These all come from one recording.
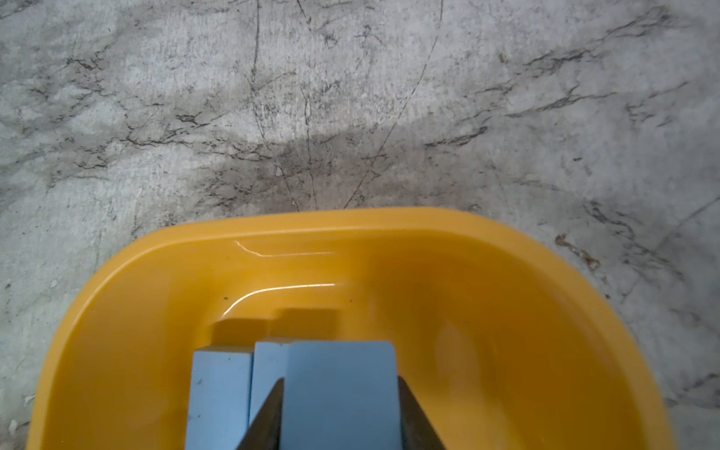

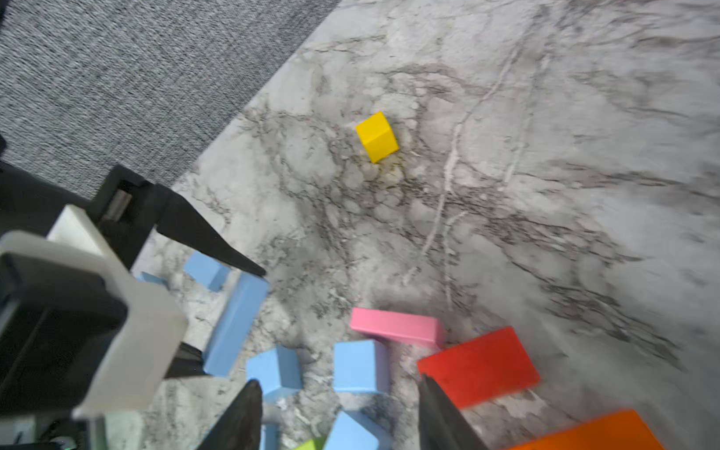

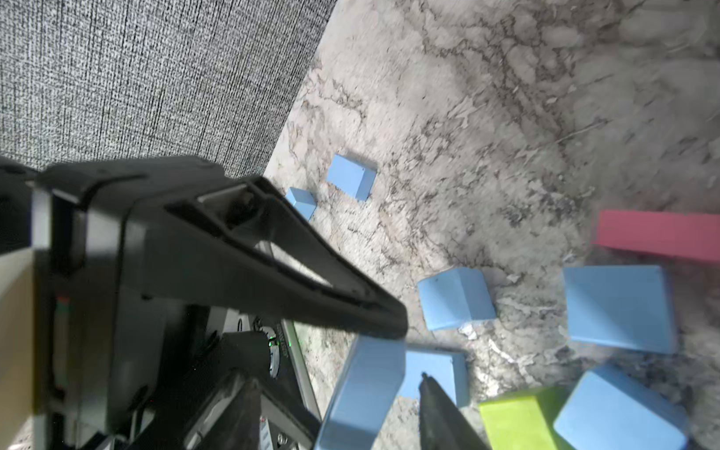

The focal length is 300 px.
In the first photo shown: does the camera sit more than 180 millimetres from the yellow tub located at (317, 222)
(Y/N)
N
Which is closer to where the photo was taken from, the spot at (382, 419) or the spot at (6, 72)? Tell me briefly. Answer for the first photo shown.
The spot at (382, 419).
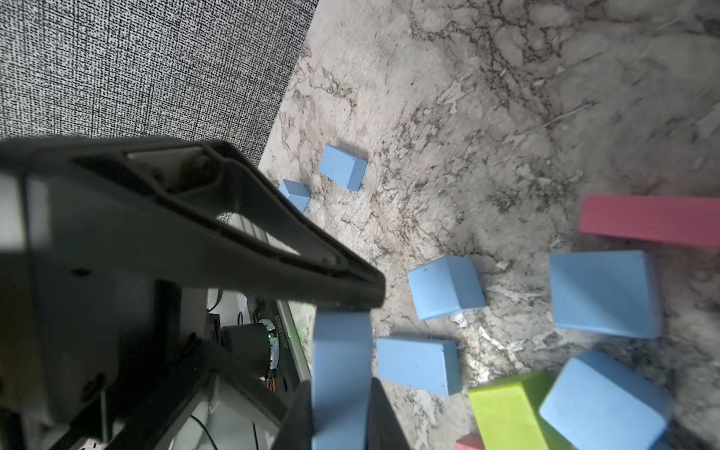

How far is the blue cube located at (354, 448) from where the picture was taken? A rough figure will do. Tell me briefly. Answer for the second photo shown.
I'd say 178 millimetres.
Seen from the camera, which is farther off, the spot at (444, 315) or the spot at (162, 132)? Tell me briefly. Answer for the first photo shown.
The spot at (162, 132) is deeper.
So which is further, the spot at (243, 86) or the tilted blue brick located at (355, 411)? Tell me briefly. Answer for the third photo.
The spot at (243, 86) is farther.
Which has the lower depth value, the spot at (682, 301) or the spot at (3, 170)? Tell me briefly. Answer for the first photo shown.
The spot at (682, 301) is closer to the camera.
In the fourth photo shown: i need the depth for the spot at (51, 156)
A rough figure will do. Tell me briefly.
About 55 millimetres.
